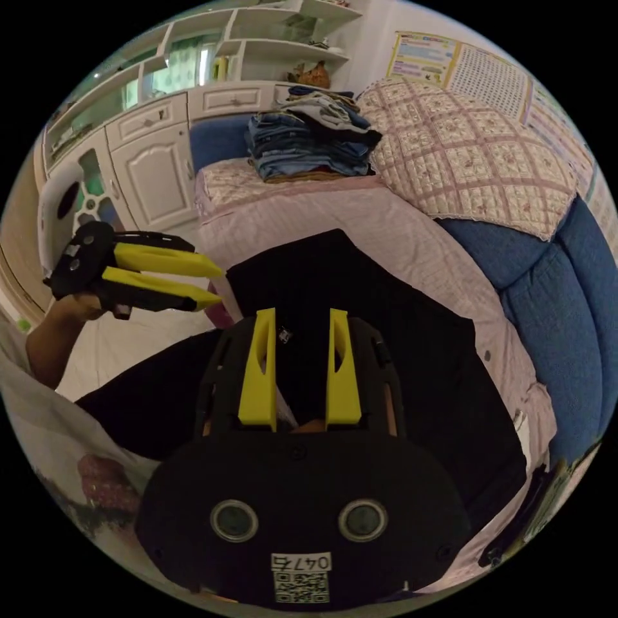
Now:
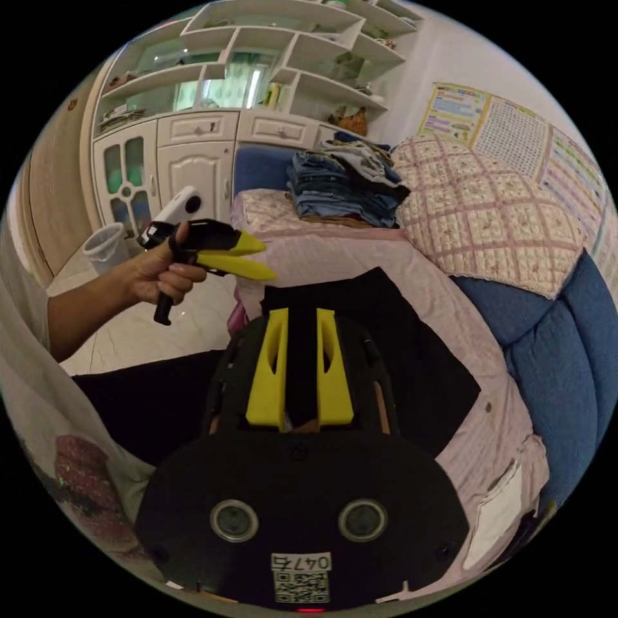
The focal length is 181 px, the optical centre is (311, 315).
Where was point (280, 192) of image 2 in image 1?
[241, 159]
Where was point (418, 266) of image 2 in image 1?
[398, 212]
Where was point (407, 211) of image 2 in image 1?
[381, 156]
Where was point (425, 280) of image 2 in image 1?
[407, 224]
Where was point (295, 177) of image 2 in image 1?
[252, 141]
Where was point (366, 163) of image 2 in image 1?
[326, 112]
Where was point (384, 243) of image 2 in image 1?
[359, 192]
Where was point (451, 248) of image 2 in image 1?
[433, 190]
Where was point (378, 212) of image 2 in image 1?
[349, 161]
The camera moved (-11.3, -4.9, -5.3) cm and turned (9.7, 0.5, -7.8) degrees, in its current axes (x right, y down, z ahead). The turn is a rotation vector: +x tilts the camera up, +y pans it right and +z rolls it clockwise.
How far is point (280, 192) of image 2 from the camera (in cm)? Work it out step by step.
Same point in image 1: (241, 159)
Lens distortion: too large to triangulate
Depth ≈ 125.6 cm
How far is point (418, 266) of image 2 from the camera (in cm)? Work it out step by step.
Same point in image 1: (398, 212)
Lens distortion: too large to triangulate
Depth ≈ 91.4 cm
